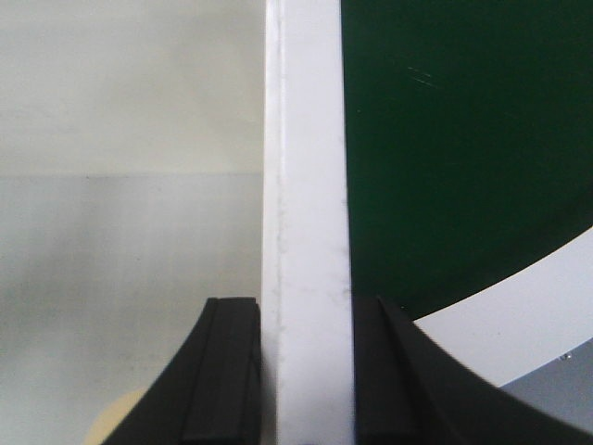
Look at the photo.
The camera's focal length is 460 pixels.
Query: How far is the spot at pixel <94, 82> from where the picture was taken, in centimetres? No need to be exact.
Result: 26 cm or so.
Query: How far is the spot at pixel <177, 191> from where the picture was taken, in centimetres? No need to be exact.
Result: 34 cm or so.
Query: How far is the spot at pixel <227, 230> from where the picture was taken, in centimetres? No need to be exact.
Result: 37 cm or so.
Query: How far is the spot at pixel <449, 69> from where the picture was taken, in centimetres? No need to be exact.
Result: 51 cm or so.
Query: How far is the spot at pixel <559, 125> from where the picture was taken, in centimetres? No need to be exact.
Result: 48 cm or so.
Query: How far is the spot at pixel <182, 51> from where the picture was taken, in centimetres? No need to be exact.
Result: 24 cm or so.
